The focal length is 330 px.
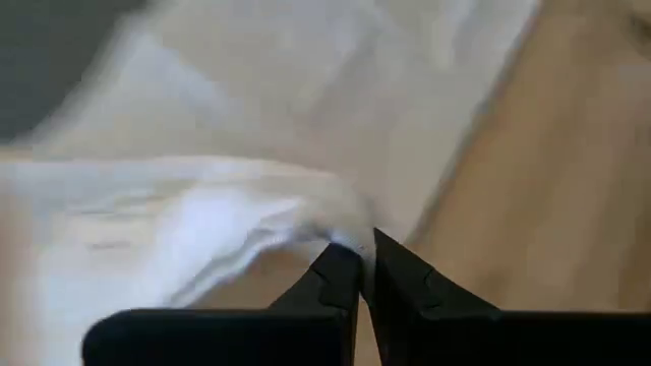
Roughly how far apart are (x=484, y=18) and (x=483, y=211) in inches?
6.14

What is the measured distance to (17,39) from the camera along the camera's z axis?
206 mm

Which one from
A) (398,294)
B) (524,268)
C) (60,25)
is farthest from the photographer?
(524,268)

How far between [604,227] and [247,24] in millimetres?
327

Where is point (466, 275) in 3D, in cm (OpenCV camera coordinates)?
(10.5, 6.7, 25.0)

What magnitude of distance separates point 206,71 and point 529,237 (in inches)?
10.69

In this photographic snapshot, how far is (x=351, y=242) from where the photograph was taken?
0.298 ft

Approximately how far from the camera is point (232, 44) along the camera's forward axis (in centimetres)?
21.8

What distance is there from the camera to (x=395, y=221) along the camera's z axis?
24.0 cm

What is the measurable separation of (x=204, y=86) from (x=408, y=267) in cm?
18.8

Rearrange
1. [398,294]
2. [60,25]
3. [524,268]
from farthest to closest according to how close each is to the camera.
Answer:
[524,268] → [60,25] → [398,294]

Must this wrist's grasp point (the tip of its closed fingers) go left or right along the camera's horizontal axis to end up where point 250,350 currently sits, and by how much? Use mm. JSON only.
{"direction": "left", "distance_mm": 18}

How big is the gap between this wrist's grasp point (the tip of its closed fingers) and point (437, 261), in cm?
15.9

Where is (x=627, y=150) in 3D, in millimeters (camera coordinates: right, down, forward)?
(260, -31, 283)

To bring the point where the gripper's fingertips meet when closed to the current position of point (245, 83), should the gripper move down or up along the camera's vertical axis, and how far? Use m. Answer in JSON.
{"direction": "up", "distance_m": 0.087}

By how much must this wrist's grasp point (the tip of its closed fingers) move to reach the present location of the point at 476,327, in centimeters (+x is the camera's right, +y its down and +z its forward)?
(0.8, -0.2, -7.0)

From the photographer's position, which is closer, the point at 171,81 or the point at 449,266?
the point at 171,81

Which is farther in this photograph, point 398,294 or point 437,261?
point 437,261

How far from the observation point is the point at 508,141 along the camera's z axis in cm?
26.3

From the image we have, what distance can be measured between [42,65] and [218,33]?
0.366ft

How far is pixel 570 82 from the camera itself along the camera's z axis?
0.906 ft

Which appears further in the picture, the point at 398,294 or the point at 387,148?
the point at 387,148

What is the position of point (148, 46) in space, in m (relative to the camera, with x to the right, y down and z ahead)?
(-0.116, -0.090, 0.210)

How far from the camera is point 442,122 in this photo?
0.25 meters

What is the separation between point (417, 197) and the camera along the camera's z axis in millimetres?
244

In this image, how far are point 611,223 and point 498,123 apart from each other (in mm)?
134

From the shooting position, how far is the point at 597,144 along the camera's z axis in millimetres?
278
